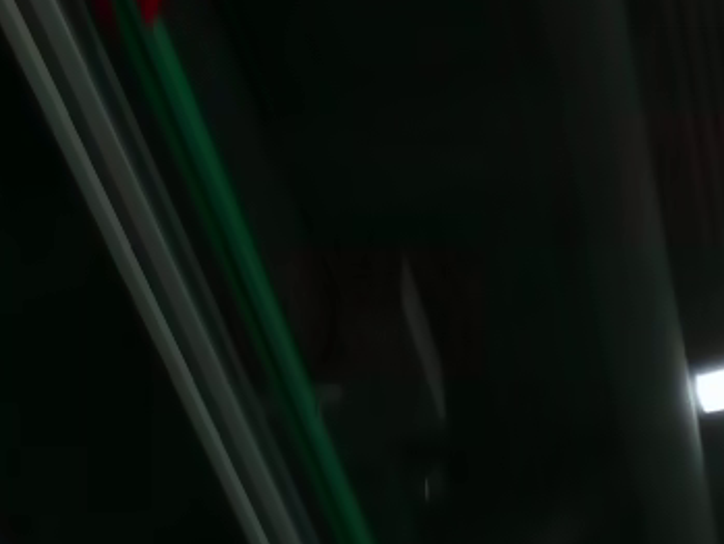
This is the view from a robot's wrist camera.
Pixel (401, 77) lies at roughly 272 centimetres from the camera.
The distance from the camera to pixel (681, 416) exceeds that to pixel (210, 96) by 59 centimetres.
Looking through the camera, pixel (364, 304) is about 304 centimetres away.
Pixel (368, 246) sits 295 centimetres from the camera.
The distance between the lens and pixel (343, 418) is 323 centimetres.
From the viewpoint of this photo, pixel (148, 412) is 294 centimetres away.
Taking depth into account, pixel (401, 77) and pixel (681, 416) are 123 centimetres apart.
